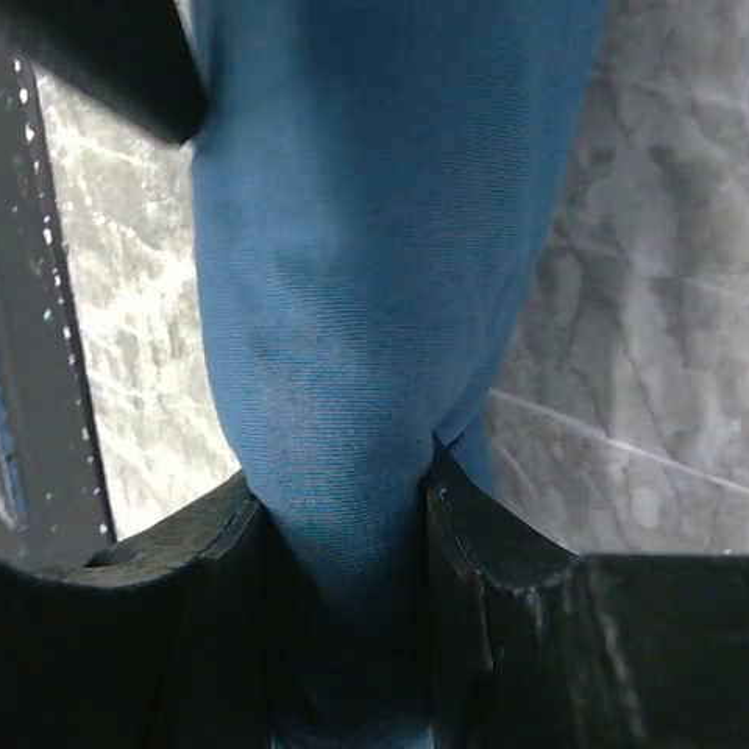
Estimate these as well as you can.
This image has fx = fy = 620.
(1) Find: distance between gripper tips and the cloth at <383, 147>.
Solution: ~8cm
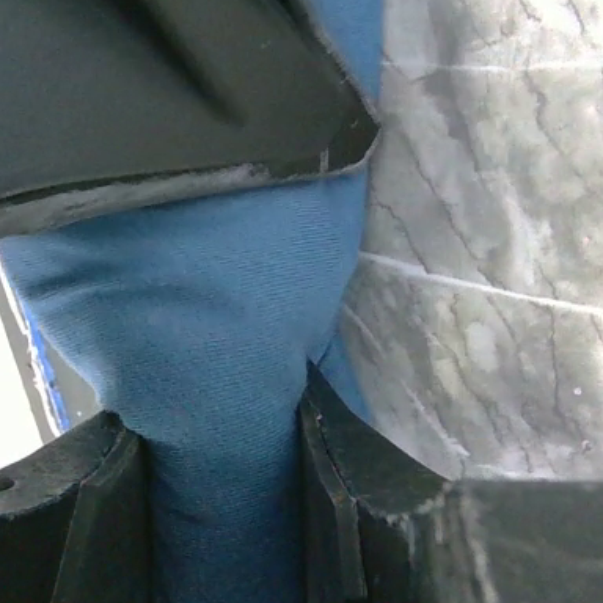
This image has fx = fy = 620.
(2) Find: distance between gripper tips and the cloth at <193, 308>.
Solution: ~6cm
